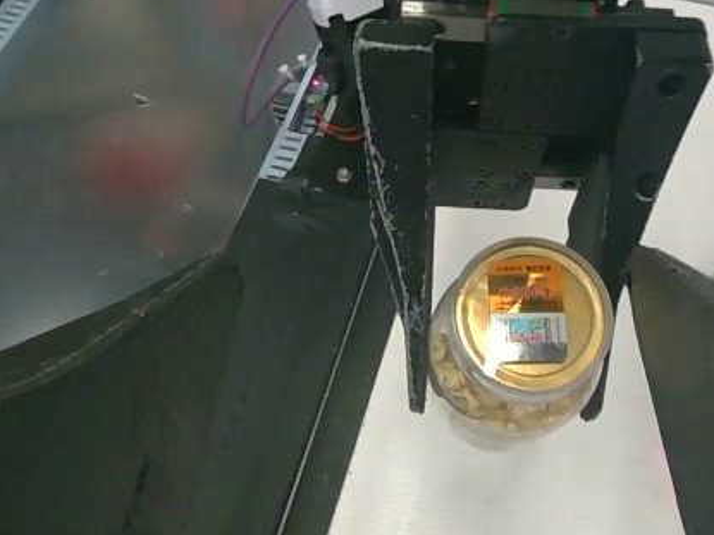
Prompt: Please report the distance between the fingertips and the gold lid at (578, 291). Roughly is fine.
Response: 0.04 meters

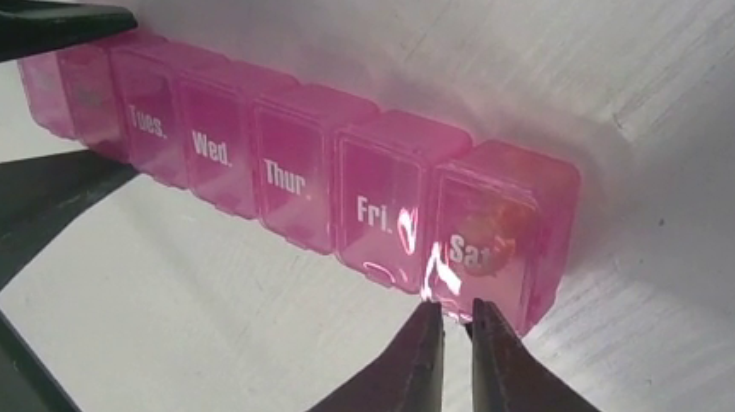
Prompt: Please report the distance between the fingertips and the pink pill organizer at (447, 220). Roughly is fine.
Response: 0.02 meters

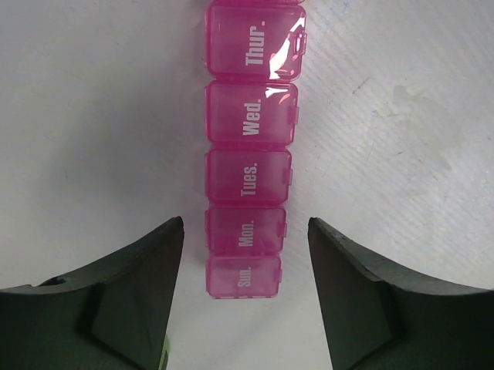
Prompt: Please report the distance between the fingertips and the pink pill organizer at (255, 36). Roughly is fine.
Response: 0.08 meters

